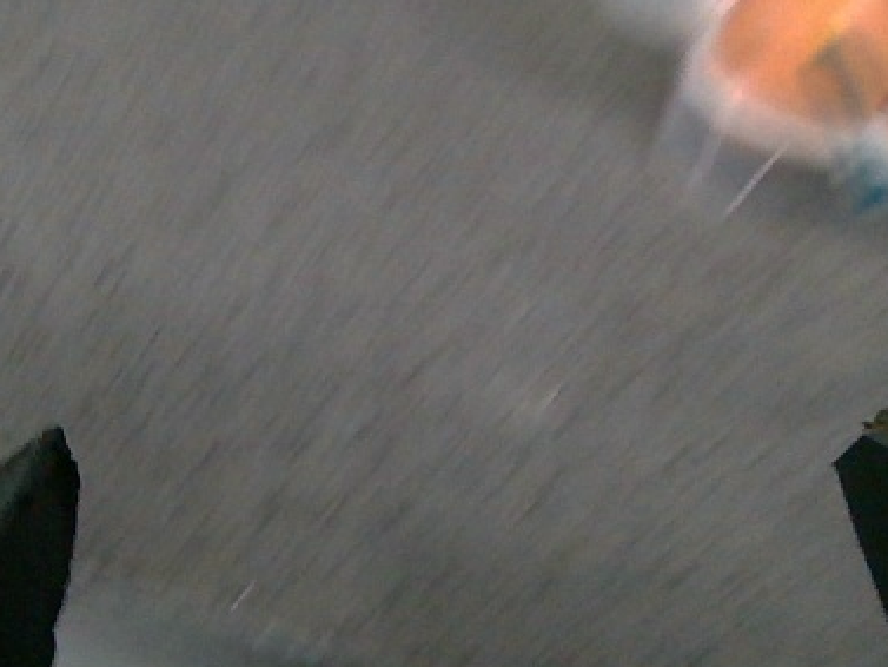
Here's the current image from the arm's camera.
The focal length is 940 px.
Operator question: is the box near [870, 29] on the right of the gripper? yes
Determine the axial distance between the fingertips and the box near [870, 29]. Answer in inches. 5.0 in
